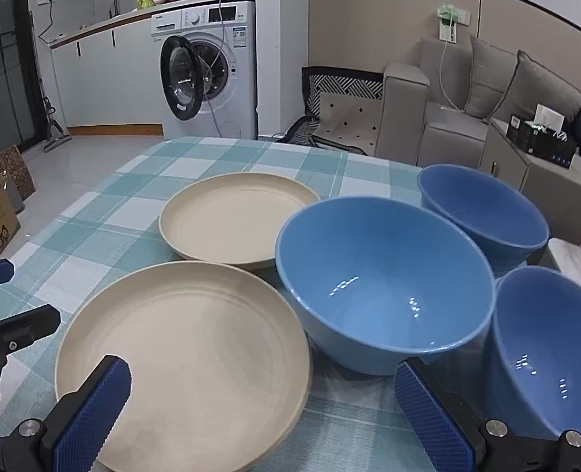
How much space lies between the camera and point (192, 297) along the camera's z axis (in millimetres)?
284

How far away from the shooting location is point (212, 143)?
0.633m

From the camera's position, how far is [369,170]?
547 millimetres

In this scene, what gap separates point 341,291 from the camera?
0.285 meters

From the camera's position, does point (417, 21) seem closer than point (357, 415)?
No

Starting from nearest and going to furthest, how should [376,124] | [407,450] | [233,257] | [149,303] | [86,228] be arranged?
[407,450]
[149,303]
[233,257]
[86,228]
[376,124]

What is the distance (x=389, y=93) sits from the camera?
3.838 feet

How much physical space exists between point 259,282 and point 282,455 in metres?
0.144

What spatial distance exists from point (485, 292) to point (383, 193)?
29.9 cm

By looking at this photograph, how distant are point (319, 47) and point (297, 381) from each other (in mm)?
2099

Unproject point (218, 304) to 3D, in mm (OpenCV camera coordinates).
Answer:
(-64, 61, 278)

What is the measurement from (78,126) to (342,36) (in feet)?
7.050

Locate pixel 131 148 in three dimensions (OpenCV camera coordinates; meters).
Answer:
(-1.015, -0.599, 1.872)

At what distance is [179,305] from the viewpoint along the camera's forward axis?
277mm

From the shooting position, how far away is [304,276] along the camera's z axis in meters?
0.256

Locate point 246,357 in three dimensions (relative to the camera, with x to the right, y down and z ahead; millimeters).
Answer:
(-34, 95, 239)

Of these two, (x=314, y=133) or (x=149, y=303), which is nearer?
(x=149, y=303)

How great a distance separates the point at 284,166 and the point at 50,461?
52.9 centimetres

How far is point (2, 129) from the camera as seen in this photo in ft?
5.302

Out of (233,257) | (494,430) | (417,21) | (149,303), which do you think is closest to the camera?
(494,430)

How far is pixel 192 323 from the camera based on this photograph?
0.863 ft

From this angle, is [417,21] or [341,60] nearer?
[417,21]

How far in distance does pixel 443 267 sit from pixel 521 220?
0.174 metres
